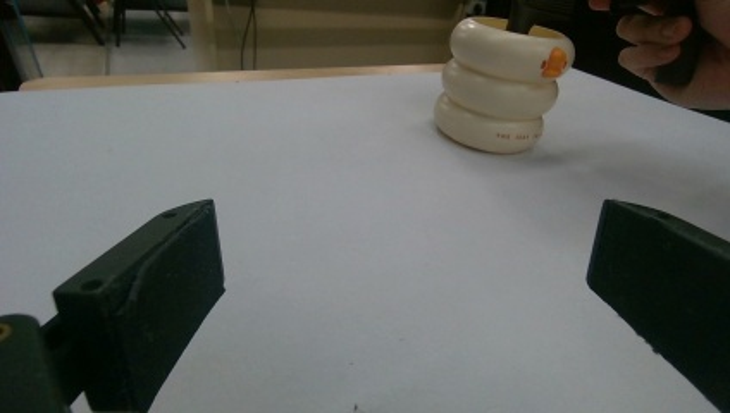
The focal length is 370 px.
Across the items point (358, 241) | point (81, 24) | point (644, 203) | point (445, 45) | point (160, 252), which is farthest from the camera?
point (81, 24)

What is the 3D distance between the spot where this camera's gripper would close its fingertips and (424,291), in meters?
0.09

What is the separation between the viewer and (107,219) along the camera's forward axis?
20.1 cm

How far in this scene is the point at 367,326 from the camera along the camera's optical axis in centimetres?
16.9

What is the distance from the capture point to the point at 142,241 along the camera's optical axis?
69 millimetres

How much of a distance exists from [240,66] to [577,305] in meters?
1.53

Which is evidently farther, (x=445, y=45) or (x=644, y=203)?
(x=445, y=45)

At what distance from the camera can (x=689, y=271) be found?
7.1cm

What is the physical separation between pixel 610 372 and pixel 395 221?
0.13 meters

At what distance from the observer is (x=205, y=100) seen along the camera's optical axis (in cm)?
35.1

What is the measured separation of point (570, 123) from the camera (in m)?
0.43

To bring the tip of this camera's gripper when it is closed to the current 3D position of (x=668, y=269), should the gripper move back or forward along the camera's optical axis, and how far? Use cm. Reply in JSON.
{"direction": "back", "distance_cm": 3.7}

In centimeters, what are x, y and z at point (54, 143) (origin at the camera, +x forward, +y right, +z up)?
(25.5, -21.3, 4.3)

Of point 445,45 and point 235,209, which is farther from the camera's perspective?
point 445,45

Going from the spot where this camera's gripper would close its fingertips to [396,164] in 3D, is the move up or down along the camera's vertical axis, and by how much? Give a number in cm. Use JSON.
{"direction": "up", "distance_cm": 3.9}

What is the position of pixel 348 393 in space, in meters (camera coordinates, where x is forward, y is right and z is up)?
(0.143, -0.006, -0.072)

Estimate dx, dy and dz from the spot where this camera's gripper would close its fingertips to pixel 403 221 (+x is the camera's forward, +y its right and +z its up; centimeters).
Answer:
(12.4, 1.5, -0.3)

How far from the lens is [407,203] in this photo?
252mm

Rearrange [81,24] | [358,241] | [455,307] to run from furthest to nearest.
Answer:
[81,24] → [358,241] → [455,307]

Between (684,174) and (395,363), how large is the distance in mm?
361

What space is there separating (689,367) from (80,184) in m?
0.28

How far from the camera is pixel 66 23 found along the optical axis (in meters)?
2.91

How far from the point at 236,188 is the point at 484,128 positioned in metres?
0.21

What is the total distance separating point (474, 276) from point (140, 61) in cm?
281.4

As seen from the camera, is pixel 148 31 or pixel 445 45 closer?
pixel 445 45

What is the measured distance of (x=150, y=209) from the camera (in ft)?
0.70

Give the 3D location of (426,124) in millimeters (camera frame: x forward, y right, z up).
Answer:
(368, 62, 80)
